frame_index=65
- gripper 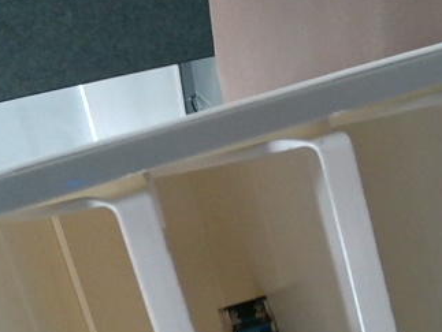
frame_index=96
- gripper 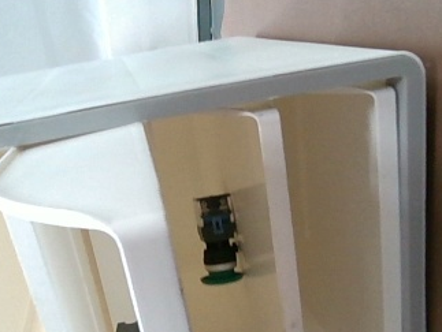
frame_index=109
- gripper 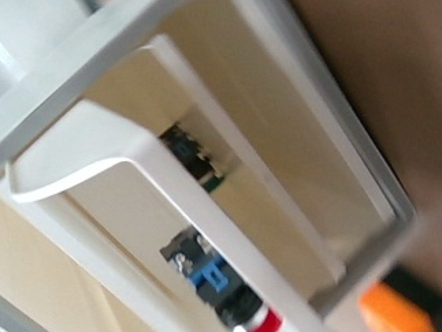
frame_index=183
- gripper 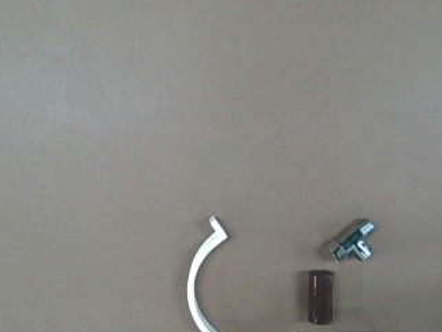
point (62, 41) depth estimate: 63 centimeters
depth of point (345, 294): 64 centimeters
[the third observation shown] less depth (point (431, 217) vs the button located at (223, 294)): The button located at (223, 294)
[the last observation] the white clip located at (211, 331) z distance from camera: 62 centimeters
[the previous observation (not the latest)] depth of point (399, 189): 44 centimeters
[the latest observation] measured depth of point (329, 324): 64 centimeters
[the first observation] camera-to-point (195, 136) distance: 16 centimeters
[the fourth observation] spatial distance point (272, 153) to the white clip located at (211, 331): 22 centimeters
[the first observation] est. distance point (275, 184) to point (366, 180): 7 centimeters
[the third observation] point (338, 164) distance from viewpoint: 47 centimeters
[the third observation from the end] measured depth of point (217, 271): 47 centimeters
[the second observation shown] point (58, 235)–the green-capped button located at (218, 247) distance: 21 centimeters
